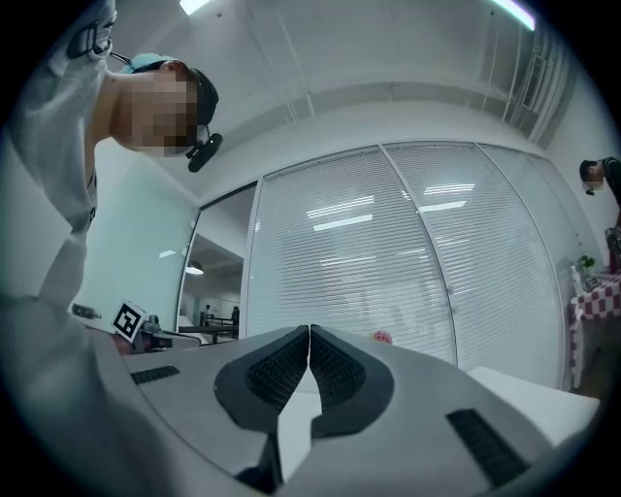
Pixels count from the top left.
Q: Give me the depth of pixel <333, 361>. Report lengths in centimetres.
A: Roughly 7.4 centimetres
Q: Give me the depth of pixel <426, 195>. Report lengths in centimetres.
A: Roughly 74.4 centimetres
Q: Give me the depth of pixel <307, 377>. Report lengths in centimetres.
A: Roughly 57.9 centimetres
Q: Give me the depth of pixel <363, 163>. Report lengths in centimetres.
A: Roughly 99.8 centimetres
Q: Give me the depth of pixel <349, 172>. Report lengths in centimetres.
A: Roughly 99.8 centimetres
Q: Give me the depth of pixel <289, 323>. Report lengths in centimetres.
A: Roughly 71.3 centimetres
